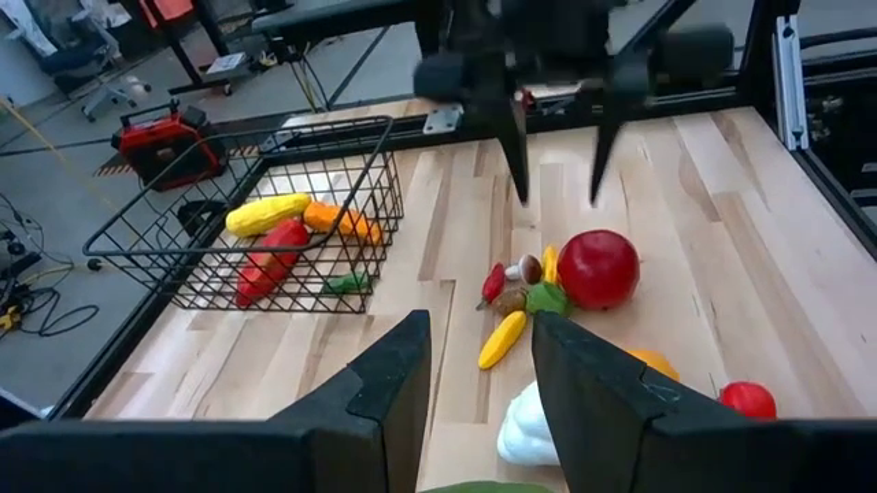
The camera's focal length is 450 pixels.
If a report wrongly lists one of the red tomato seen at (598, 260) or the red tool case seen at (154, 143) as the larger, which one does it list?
the red tomato
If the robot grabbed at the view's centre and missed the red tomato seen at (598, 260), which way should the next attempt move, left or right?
right
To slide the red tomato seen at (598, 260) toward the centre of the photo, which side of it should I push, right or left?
right
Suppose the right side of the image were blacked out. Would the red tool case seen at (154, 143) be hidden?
no
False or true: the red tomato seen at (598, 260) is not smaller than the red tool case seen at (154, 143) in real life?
false
